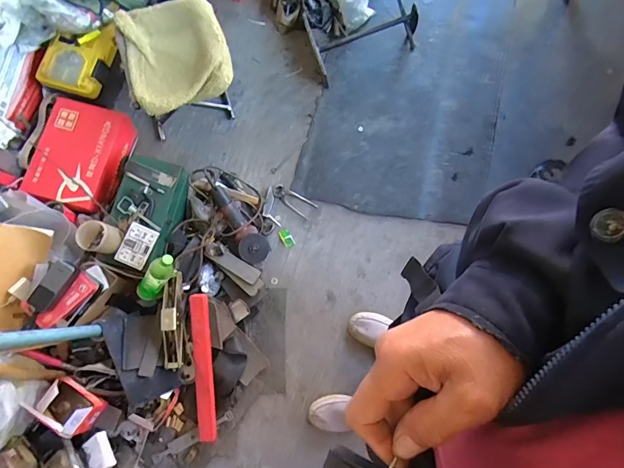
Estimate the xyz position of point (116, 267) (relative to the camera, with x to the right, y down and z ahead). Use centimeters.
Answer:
(-55.0, 9.3, 110.8)

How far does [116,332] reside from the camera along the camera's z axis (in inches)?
43.39

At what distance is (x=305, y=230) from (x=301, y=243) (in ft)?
0.142

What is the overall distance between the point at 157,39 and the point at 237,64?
297 mm

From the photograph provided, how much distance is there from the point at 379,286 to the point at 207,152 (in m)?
0.714

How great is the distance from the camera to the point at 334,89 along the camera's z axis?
1.309m

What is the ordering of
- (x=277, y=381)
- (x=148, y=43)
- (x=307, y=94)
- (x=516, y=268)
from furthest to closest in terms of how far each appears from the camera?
(x=307, y=94)
(x=277, y=381)
(x=148, y=43)
(x=516, y=268)

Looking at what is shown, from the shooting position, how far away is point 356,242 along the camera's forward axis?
131.6cm

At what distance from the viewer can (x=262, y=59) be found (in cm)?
130.6

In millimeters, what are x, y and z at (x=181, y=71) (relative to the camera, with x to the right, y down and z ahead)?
(-362, -448, 1088)

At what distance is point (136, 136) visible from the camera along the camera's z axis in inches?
48.11

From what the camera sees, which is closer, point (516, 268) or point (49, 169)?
point (516, 268)

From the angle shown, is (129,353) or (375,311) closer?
(129,353)

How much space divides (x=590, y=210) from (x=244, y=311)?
3.622 feet

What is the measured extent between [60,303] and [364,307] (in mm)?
851

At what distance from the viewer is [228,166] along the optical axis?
1.306 meters

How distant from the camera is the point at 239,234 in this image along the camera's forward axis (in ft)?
4.039

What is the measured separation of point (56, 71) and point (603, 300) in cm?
129.3

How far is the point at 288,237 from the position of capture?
1.310 meters

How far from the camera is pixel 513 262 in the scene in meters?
0.257

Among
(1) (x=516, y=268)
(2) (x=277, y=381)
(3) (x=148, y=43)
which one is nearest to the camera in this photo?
(1) (x=516, y=268)

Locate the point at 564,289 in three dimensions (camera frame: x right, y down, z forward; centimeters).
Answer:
(14.8, 3.3, 23.5)
